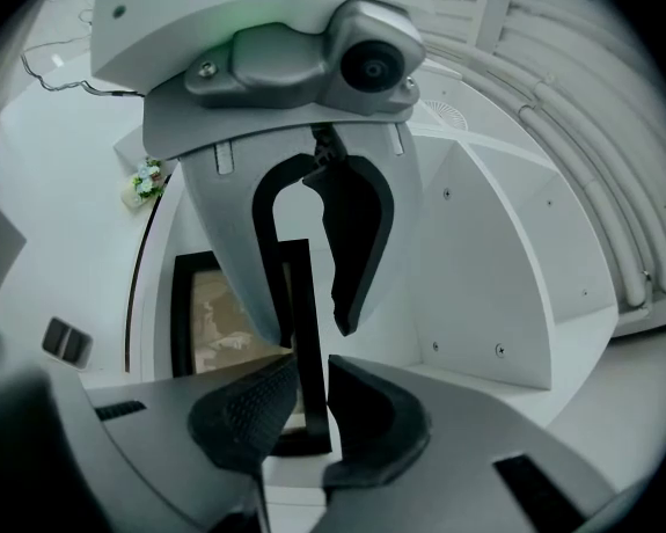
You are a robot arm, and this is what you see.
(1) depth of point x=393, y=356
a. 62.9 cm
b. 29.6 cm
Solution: b
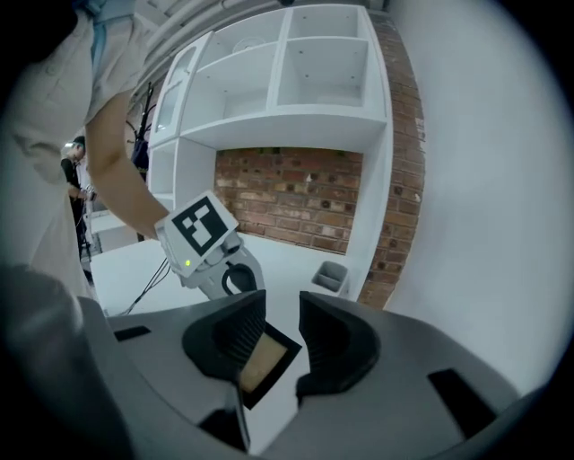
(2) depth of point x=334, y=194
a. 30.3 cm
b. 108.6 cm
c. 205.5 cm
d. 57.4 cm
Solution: d
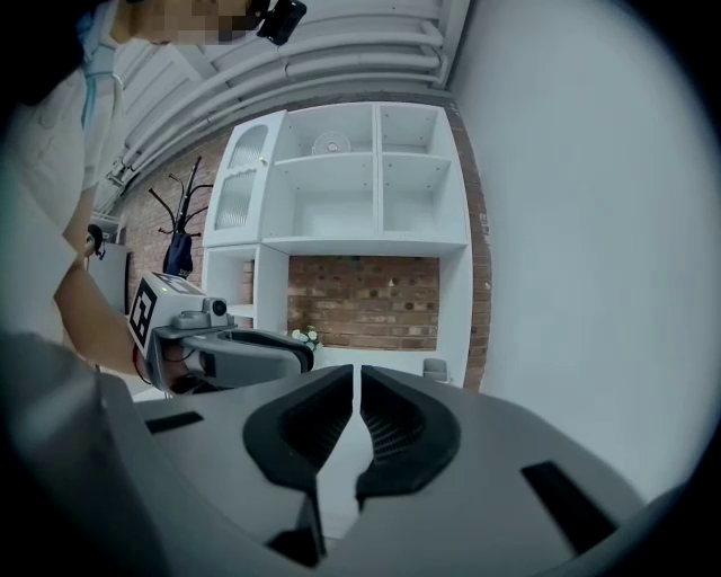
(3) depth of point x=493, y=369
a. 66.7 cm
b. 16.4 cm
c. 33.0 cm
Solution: a
